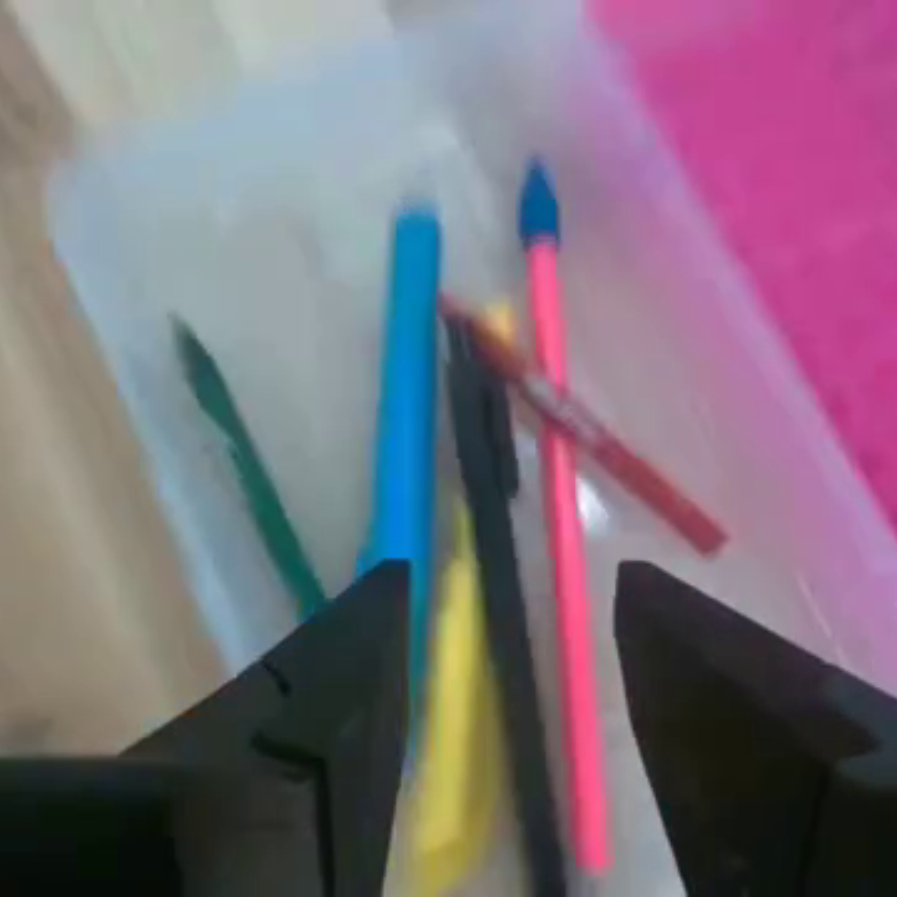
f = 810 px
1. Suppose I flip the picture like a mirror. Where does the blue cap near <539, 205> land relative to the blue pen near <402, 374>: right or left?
left
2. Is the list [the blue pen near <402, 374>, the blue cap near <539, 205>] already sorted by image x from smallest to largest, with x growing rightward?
yes
